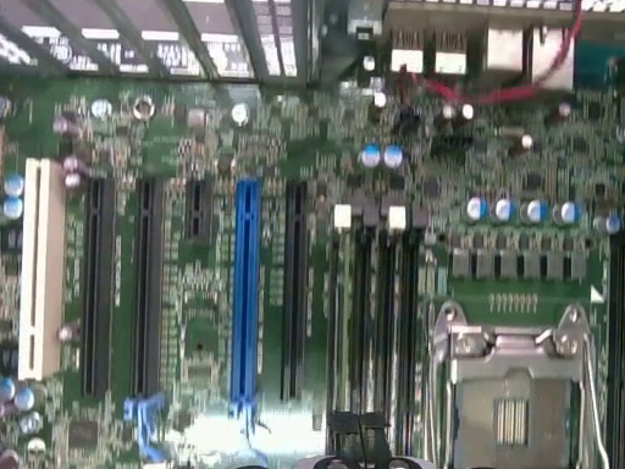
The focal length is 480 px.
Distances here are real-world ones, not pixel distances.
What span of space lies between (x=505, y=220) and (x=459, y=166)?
0.101ft

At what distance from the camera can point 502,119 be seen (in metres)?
0.209

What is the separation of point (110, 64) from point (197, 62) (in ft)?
0.119

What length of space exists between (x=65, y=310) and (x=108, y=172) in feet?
0.199

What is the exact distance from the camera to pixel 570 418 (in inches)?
7.94

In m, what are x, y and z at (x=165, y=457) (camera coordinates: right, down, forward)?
(-0.062, 0.094, 0.202)

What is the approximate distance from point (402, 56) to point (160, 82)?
4.05 inches

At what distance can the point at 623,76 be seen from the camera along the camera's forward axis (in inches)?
8.11

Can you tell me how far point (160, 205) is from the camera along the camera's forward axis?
20.6cm

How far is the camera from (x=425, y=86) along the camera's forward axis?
0.209m

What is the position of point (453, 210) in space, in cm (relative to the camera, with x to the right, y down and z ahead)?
(6.2, -1.0, 20.8)

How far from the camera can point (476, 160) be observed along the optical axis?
0.209 m

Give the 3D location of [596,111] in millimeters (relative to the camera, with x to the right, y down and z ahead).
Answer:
(127, -55, 209)

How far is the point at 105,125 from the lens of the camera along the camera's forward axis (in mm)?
209

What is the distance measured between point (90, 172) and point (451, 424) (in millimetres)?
186

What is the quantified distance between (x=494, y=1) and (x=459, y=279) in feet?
0.358

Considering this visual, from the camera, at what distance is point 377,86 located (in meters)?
0.209

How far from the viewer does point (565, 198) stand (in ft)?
0.684
